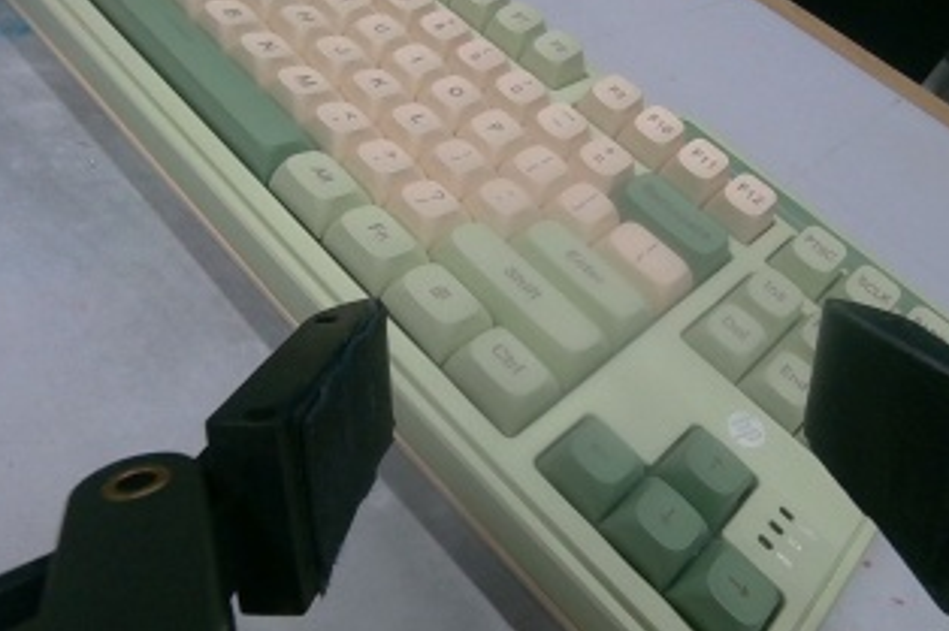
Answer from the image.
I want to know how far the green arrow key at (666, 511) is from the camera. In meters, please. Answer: Its depth is about 0.136 meters.
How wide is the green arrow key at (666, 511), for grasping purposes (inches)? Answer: Probably around 0.7 inches.
